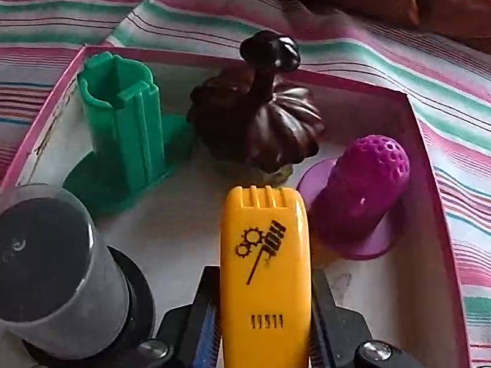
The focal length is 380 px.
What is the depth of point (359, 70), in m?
0.25
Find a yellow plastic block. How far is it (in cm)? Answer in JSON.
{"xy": [263, 291], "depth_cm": 9.6}
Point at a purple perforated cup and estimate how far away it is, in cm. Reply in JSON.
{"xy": [366, 189], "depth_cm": 15.5}
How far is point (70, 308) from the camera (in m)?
0.08
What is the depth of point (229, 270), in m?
0.10
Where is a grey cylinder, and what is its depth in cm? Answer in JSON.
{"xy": [44, 272], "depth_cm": 8.0}
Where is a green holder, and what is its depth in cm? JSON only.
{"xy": [124, 131], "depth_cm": 13.6}
